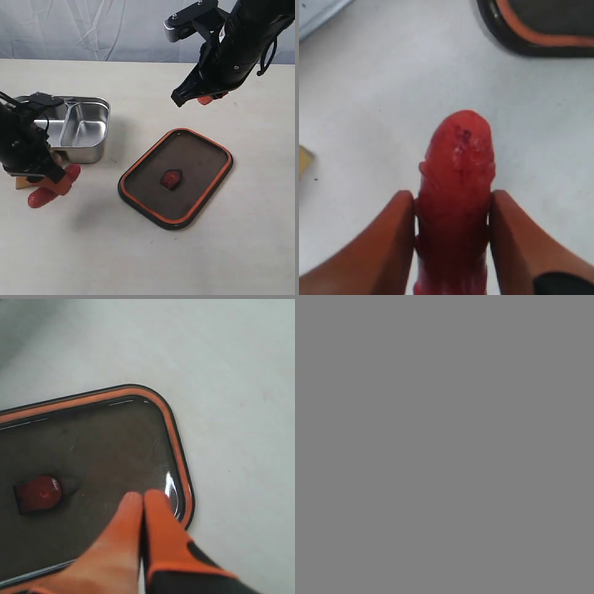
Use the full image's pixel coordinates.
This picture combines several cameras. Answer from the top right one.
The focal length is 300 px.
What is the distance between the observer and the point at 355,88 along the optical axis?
16.0 cm

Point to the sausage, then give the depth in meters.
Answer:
(458,159), 0.099 meters

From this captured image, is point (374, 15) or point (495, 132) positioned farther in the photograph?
point (495, 132)

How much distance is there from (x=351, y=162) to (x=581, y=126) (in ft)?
0.498

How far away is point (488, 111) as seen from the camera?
7.28 inches

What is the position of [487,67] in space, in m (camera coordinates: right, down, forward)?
(0.025, -0.048, 0.181)

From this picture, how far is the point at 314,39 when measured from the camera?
5.91 inches

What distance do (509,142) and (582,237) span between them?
0.303 feet

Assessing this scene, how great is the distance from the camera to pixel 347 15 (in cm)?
15.3

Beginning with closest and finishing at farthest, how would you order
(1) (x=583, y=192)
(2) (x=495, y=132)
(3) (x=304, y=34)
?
(3) (x=304, y=34)
(2) (x=495, y=132)
(1) (x=583, y=192)

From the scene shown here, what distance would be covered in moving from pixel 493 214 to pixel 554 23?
0.429 feet

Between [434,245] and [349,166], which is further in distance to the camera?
[349,166]

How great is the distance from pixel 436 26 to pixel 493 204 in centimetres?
10.8

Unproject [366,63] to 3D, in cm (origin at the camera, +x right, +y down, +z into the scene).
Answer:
(-4.3, -4.5, 15.9)

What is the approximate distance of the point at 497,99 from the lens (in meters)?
0.186

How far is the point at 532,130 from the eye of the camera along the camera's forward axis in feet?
0.645

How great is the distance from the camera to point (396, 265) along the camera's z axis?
0.071 m

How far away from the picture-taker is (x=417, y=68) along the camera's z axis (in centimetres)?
16.8
